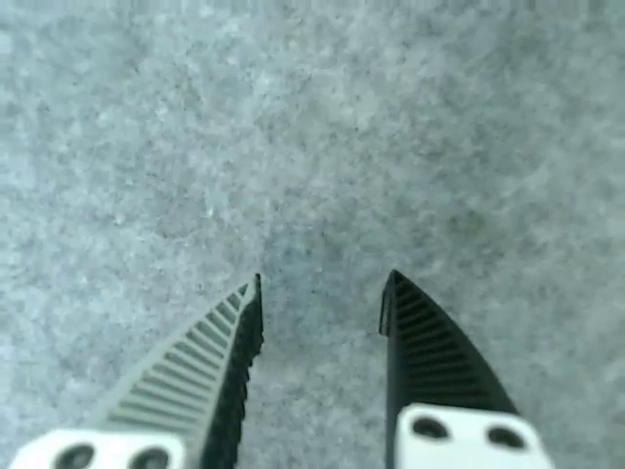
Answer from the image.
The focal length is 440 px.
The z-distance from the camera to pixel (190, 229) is 147 millimeters.
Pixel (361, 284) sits 151 millimeters from the camera.
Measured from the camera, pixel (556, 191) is 146 millimeters away.
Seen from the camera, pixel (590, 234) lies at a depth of 149 millimeters.
